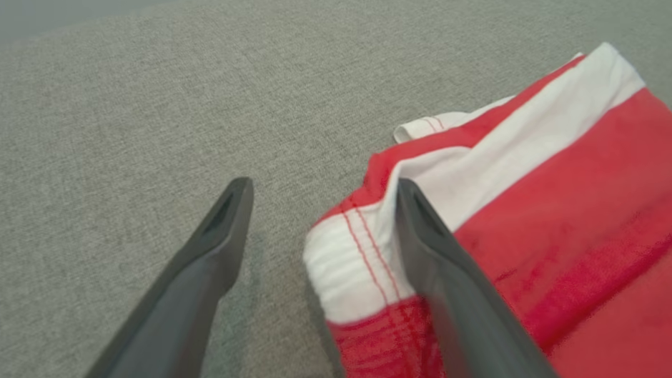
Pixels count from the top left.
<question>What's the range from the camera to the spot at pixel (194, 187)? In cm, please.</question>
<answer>12.6 cm</answer>
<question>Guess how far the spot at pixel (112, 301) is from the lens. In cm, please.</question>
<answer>10.0 cm</answer>
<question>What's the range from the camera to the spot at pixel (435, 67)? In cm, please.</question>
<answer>19.2 cm</answer>
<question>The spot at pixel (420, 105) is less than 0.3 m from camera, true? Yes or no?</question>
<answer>Yes</answer>
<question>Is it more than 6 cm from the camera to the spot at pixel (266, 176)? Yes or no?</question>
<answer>Yes</answer>
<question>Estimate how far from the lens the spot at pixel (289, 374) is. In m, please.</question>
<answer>0.098 m</answer>
